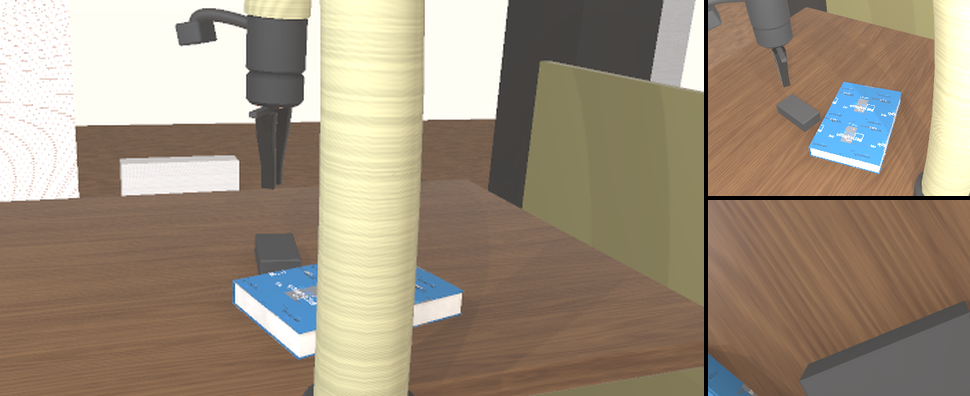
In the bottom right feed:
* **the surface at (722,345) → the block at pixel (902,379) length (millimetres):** 99
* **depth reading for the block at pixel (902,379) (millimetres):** 230
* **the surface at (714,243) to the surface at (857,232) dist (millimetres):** 73
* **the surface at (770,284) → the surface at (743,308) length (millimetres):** 20
